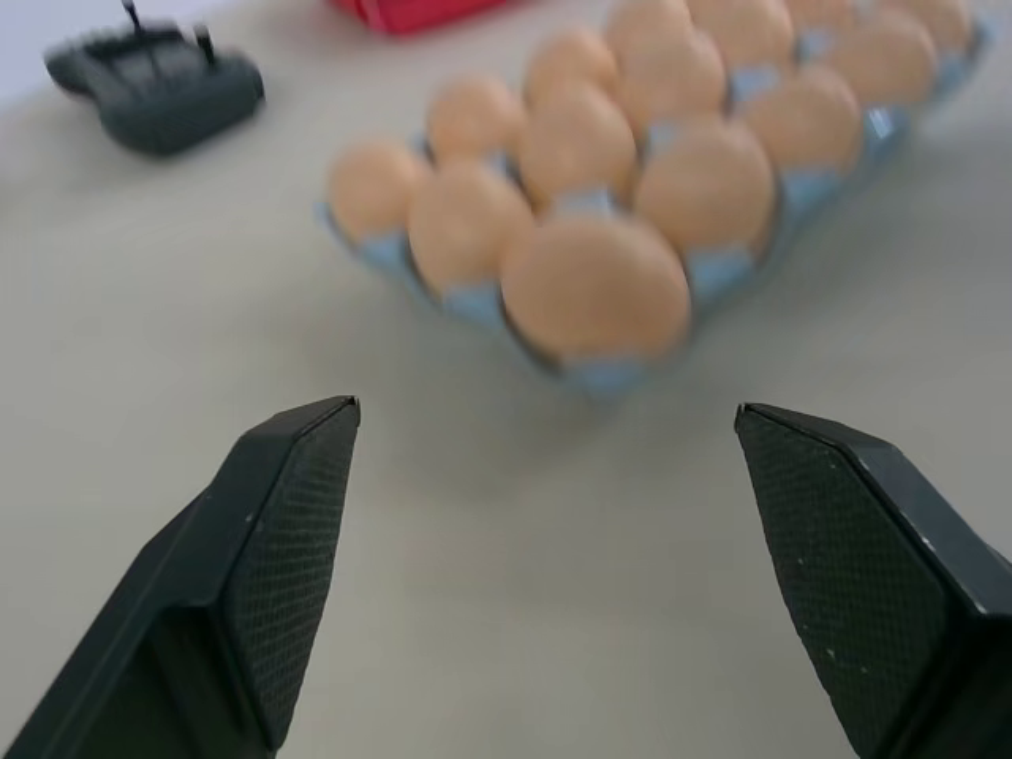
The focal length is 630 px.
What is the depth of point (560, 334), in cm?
15.5
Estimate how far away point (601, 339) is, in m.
0.153
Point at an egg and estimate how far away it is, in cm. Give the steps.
Position in the image: (595, 288)
Edge pixels: (503, 293), (685, 281)
Apparent size = √((685 − 503)² + (293 − 281)²) = 182 px
Actual size ≈ 4.6 cm
Depth = focal length × actual size / apparent size = 630 × 4.6 / 182 = 15.9 cm
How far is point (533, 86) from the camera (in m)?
0.236
